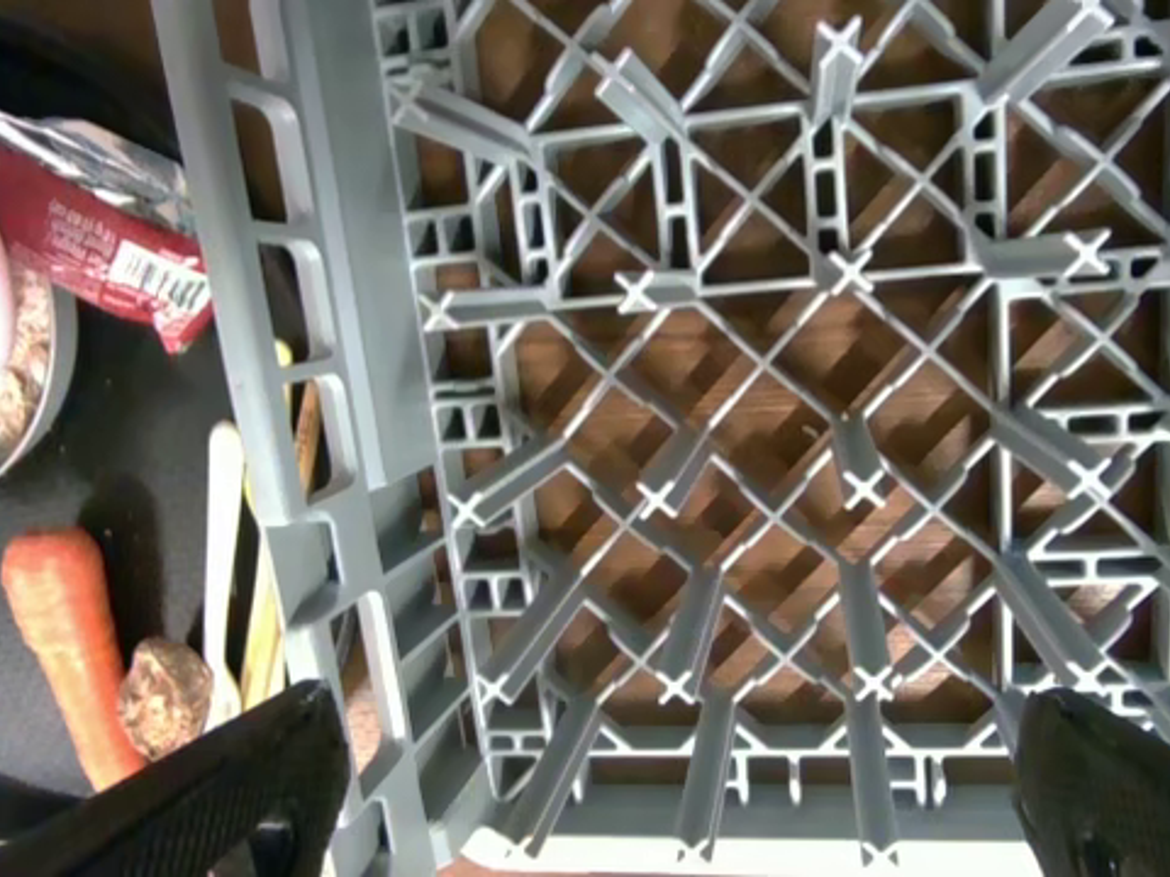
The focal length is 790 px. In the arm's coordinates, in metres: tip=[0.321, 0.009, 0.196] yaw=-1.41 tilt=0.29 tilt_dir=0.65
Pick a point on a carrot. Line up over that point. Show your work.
Carrot: pixel (52, 563)
Spot straight below the gripper: (761, 435)
Error right in the image ≈ -0.284 m
Error up in the image ≈ -0.056 m
Image right, in the arm's axes = (cos(yaw), sin(yaw)) = (cos(-1.41), sin(-1.41)) = (0.160, -0.987)
Image up, in the arm's axes = (-sin(yaw), cos(yaw)) = (0.987, 0.160)
Move = error right × image right + error up × image up = -0.284 × (0.160, -0.987) + (-0.056) × (0.987, 0.160) = (-0.101, 0.271) m
Target = tip + move = (0.321, 0.009) + (-0.101, 0.271) = (0.220, 0.280) m
Distance to move = √((-0.101)² + 0.271²) = 0.289 m
Lined up already (within 0.02 m)? 0.289 ≥ 0.02, so no
